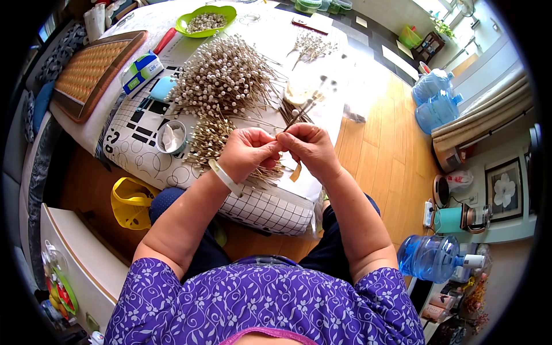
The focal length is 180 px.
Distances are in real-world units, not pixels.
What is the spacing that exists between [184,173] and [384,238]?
0.445m

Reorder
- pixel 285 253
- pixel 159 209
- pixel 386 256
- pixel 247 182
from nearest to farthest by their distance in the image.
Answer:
pixel 386 256 < pixel 159 209 < pixel 247 182 < pixel 285 253

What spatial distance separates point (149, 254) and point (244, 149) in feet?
0.770

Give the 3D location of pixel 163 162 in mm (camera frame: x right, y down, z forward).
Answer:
(-269, -19, 375)

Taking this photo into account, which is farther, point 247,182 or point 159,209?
point 247,182

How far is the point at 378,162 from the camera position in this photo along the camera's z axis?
90.2 centimetres

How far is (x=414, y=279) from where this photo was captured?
706 mm

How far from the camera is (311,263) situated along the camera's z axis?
15.48 inches

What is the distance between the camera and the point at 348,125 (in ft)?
3.063

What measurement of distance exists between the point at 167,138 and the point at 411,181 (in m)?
1.309

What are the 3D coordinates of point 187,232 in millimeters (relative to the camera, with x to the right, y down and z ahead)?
(-135, 100, 244)

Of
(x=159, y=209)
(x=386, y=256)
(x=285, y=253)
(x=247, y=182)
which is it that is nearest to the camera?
(x=386, y=256)

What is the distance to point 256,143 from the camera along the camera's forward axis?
0.295 m

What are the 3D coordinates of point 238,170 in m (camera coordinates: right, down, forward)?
(-0.050, 0.000, 0.256)

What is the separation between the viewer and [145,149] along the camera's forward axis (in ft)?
1.232

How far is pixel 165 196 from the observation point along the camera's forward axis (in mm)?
309

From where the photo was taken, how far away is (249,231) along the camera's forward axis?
733 mm

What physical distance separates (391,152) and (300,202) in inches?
35.05

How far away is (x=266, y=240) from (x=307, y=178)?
453mm

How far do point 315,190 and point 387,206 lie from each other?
2.384 ft

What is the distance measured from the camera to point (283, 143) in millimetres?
276

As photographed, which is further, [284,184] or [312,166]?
[284,184]

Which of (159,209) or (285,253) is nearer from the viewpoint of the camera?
(159,209)
